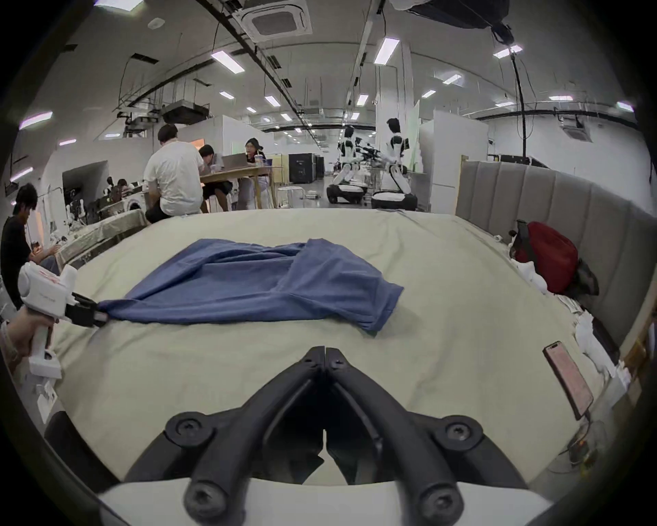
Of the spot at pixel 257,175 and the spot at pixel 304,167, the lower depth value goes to the spot at pixel 257,175.
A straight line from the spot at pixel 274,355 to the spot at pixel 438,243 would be 22.7 inches long.
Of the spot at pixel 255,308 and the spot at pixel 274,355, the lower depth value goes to the spot at pixel 274,355.
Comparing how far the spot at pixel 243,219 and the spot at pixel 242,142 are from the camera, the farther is the spot at pixel 242,142.
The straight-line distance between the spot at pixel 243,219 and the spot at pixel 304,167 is 275.7 inches.
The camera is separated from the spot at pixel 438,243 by 22.4 inches.
